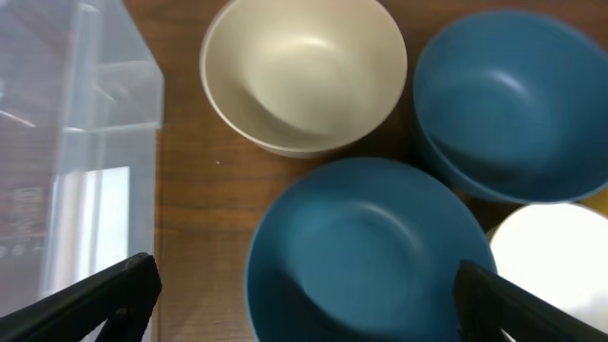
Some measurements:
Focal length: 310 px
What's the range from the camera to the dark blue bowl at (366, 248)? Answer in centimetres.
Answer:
The camera is 26.9 cm from the dark blue bowl at (366, 248).
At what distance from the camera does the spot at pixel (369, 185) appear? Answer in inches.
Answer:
I'd estimate 10.0 in.
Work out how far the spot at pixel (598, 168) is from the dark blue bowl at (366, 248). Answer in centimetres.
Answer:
About 18.7 cm apart.
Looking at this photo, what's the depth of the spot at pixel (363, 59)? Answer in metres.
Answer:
Roughly 0.297 m.
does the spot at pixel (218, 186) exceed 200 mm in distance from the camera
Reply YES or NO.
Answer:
YES
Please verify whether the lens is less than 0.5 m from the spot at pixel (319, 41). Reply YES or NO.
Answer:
YES
